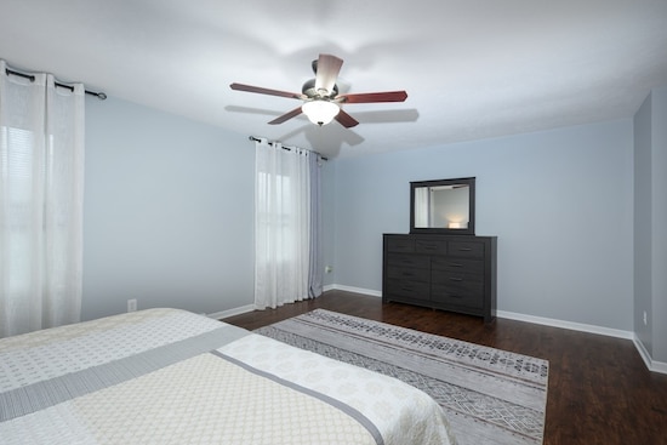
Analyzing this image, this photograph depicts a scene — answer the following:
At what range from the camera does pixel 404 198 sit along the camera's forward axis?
481 cm

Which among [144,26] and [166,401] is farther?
[144,26]

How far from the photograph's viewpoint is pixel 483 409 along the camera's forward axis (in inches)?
78.8

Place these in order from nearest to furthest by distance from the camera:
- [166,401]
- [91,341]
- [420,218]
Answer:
[166,401] → [91,341] → [420,218]

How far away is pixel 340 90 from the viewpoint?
8.57ft

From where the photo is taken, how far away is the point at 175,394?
1.14m

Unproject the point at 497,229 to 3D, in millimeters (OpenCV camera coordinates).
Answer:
(2106, 91, 4013)

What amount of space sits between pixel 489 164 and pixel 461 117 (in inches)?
43.6

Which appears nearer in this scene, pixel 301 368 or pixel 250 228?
pixel 301 368

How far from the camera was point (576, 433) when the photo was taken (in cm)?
177

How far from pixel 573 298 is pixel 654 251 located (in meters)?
1.19

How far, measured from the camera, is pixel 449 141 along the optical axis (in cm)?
422

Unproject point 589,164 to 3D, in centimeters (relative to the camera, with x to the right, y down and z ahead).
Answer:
(284, -64, 344)

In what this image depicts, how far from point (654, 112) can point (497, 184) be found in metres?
1.63

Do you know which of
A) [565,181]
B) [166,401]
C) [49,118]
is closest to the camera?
[166,401]

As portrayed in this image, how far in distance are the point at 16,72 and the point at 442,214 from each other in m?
4.50

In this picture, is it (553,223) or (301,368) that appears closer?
(301,368)

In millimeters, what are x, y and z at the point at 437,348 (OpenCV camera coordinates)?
(960, 1160, 2916)

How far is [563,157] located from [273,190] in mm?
3558

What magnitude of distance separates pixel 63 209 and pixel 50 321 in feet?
2.95

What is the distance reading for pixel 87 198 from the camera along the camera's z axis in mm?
2809

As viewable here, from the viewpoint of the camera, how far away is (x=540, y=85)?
2519 mm

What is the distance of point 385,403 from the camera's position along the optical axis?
3.56 feet
